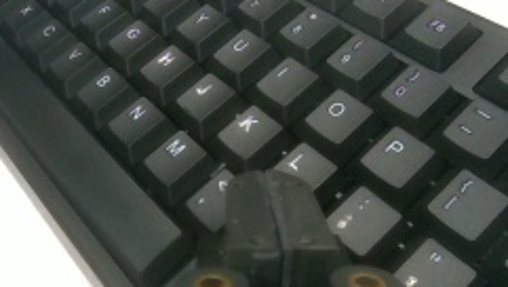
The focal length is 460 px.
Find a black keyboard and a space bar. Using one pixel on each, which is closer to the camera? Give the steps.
Black keyboard: at (182, 55), depth ≈ 14.3 cm
Space bar: at (140, 237), depth ≈ 11.6 cm
Compare the depths: 11.6 < 14.3
Closer: space bar
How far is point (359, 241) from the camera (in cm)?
10.3
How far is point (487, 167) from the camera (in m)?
0.107
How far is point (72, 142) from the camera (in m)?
0.137
